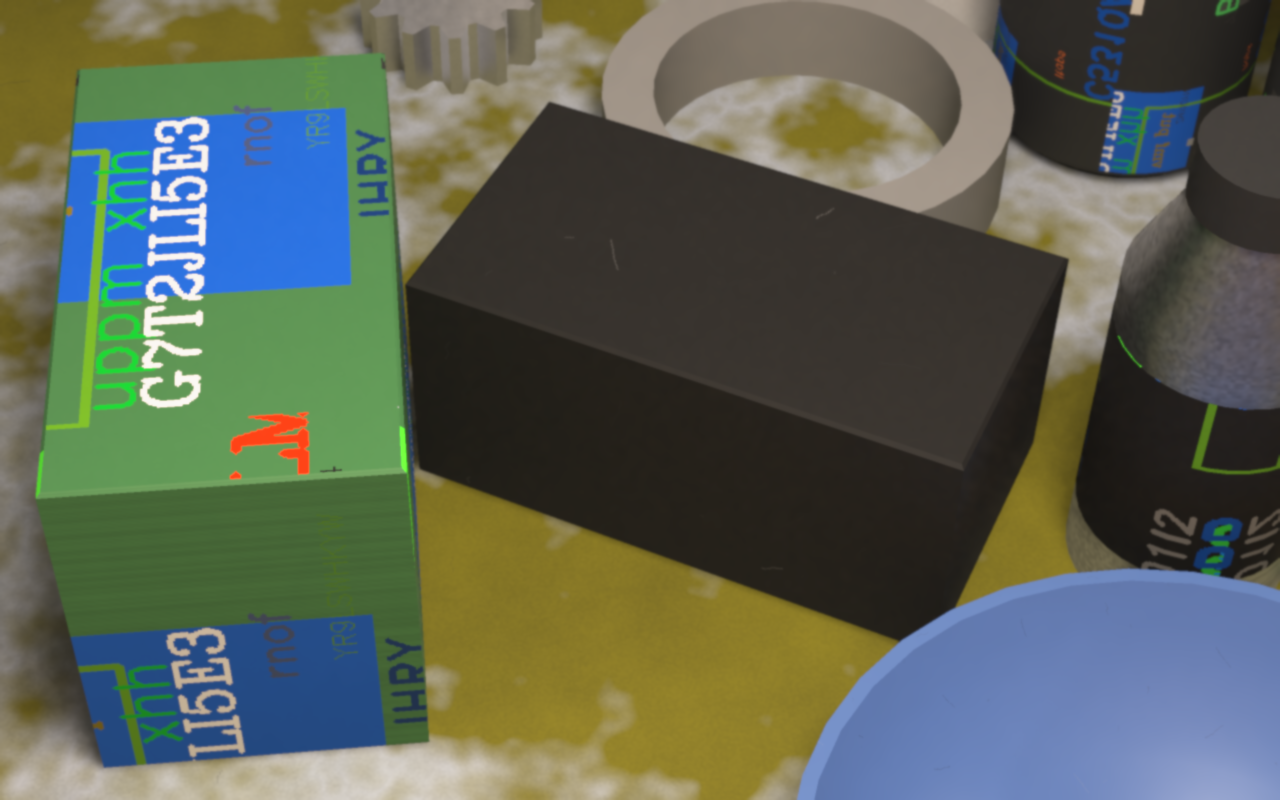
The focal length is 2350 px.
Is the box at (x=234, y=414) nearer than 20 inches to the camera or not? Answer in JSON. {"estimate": true}
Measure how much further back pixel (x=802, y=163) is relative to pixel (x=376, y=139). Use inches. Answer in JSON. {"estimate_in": 4.8}
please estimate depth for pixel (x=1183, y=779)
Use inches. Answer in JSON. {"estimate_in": 18.0}
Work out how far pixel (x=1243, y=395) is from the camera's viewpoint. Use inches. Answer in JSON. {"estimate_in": 17.4}
